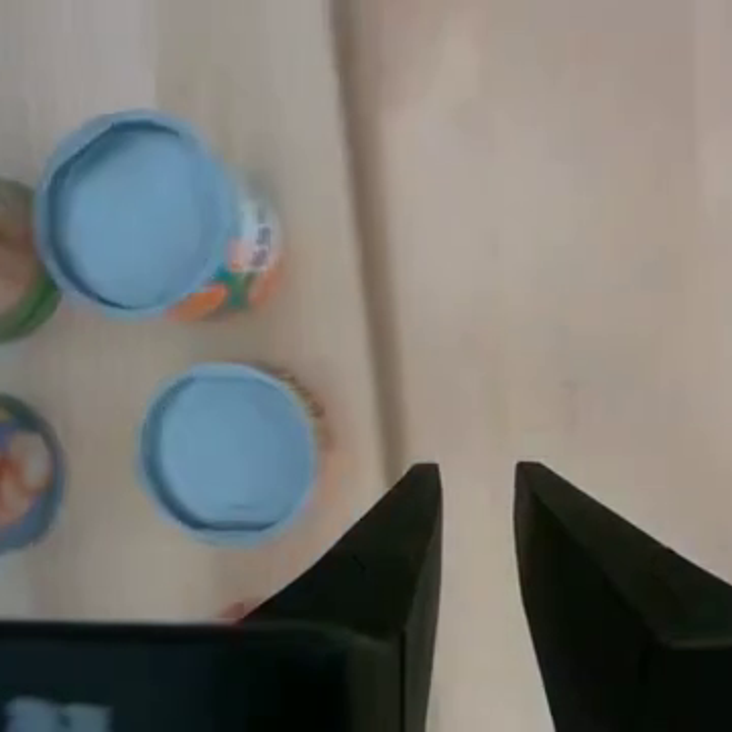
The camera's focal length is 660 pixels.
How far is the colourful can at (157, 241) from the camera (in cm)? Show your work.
Actual span ≈ 6.2 cm
Edge pixels: (157, 112), (157, 314)
Span in the image = 314 − 112 = 202 px
Distance = focal length × actual span / span in the image = 660 × 6.2 / 202 = 20.3 cm
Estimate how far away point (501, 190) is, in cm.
29.3
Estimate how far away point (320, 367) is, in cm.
25.6
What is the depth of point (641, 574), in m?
0.068
